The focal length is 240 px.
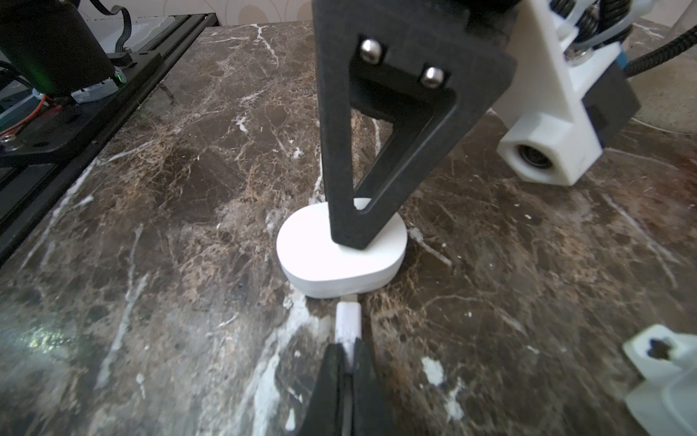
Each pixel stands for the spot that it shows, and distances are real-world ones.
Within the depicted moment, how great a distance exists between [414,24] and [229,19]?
54.9cm

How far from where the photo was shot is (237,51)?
0.331 meters

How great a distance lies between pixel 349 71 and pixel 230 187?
11.9 centimetres

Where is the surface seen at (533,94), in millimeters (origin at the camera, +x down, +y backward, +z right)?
(-52, -110, 85)

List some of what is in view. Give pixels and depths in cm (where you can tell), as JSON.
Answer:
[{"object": "case", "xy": [313, 257], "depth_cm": 10.4}, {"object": "white cable plug", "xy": [349, 321]}]

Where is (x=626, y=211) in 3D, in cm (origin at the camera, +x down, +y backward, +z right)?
(-0.3, -14.8, 17.0)

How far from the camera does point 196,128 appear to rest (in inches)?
8.46

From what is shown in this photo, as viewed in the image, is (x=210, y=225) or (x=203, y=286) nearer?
(x=203, y=286)

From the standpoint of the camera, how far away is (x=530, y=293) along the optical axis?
11.8cm

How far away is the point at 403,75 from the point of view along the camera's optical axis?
0.257ft

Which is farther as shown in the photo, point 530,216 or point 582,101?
point 530,216

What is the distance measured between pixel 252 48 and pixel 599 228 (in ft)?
1.336

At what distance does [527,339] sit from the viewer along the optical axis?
105mm

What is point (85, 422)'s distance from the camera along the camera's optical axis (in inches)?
3.60

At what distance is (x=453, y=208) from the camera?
152mm

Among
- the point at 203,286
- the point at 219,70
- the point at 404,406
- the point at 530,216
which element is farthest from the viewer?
the point at 219,70

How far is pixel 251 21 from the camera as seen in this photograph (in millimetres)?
467

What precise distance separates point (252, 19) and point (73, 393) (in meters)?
0.561
